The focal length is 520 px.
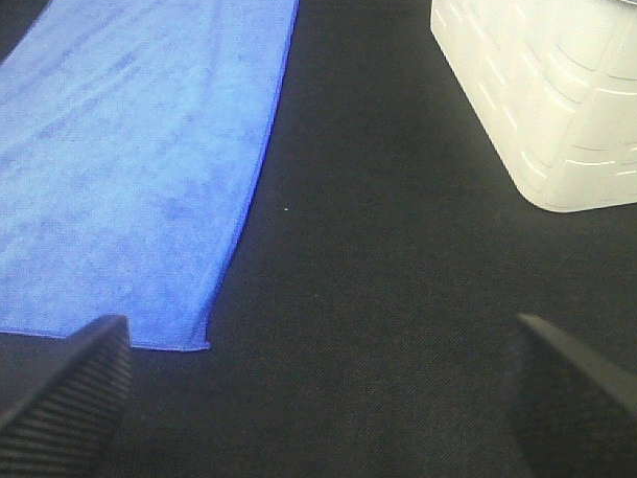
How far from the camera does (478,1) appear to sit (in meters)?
0.427

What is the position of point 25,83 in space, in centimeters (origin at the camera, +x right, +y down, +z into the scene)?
(-30.4, -16.2, 54.0)

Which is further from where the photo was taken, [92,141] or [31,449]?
[92,141]

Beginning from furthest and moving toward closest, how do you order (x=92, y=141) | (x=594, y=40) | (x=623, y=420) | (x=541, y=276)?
(x=92, y=141) → (x=541, y=276) → (x=594, y=40) → (x=623, y=420)

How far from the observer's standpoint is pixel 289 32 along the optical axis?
22.47 inches

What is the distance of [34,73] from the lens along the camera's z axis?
54.8 centimetres

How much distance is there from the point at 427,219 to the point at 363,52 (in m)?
0.222

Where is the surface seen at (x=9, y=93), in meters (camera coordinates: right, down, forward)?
(-0.315, -0.148, 0.531)

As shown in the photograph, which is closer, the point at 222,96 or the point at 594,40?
the point at 594,40

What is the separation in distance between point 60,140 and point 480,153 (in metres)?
0.385

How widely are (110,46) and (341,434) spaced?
0.476m

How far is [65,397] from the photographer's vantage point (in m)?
0.092

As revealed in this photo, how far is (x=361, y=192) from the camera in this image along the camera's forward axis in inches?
17.18

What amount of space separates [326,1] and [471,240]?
1.162ft

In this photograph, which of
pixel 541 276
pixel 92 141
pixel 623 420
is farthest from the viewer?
pixel 92 141

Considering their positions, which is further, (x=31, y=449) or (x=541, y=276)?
(x=541, y=276)

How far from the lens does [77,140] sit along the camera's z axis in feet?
1.596

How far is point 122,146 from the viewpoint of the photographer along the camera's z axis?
0.480 m

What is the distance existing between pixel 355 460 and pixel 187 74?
404 mm

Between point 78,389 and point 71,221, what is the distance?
0.374m

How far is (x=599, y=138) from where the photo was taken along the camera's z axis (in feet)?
1.140

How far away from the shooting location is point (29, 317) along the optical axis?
1.255 ft

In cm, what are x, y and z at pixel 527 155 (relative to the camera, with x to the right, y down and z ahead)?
(16.1, -6.4, 40.2)
